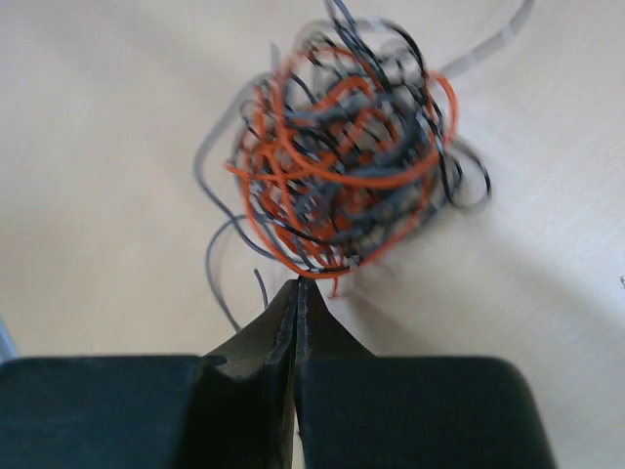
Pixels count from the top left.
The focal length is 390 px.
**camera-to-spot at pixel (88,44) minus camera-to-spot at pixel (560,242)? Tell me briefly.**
Close to 11.9 cm.

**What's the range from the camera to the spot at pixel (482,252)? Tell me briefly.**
Close to 14.6 cm.

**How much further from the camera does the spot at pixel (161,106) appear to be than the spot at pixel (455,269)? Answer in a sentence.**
The spot at pixel (161,106) sits 7.2 cm further back.

